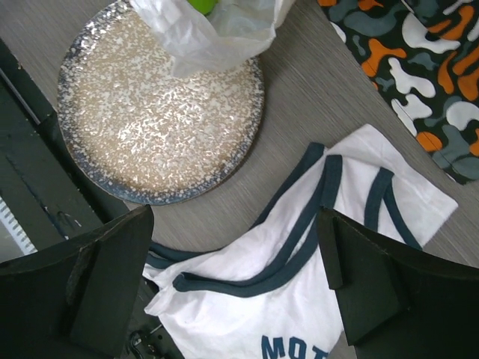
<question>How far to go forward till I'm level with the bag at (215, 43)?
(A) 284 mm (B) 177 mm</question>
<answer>B</answer>
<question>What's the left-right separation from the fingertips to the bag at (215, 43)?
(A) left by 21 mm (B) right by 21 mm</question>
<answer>A</answer>
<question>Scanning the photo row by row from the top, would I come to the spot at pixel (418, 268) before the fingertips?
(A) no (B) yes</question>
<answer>A</answer>
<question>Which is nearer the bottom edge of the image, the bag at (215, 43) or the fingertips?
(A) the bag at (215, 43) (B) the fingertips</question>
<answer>B</answer>
